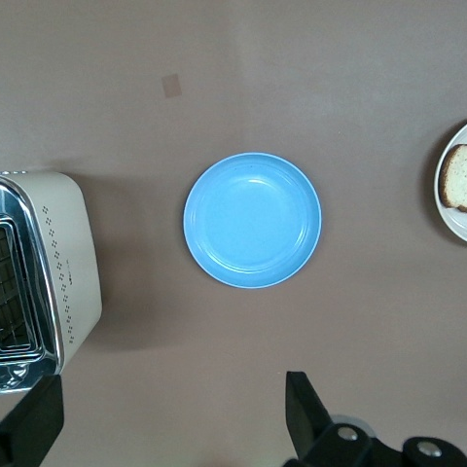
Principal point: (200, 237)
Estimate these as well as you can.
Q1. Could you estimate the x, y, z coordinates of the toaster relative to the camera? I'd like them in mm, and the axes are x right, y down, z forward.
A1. (-192, -12, 393)

